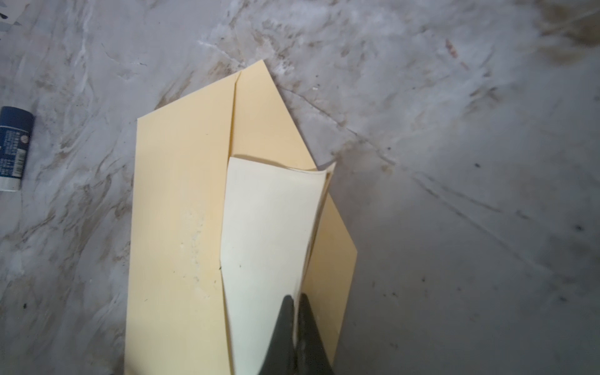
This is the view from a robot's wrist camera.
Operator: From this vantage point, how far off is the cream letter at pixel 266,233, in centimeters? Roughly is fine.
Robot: Maybe 11 centimeters.
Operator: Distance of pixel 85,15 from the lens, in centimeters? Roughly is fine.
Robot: Estimated at 26 centimeters.
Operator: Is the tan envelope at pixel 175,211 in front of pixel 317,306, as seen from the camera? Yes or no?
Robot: No.
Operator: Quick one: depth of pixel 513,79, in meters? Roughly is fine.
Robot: 0.08 meters.
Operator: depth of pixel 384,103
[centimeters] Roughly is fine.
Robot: It's about 10 centimeters away.
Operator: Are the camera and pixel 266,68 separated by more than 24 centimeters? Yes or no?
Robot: No.
